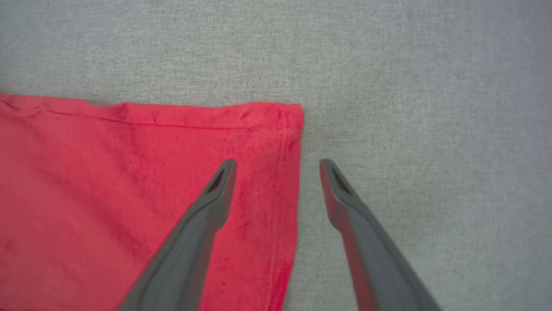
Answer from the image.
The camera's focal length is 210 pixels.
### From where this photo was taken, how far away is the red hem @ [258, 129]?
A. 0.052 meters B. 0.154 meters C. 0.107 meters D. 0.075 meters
B

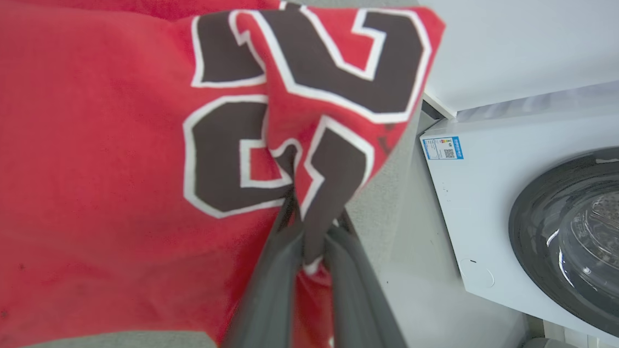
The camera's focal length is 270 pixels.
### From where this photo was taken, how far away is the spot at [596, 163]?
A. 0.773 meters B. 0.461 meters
B

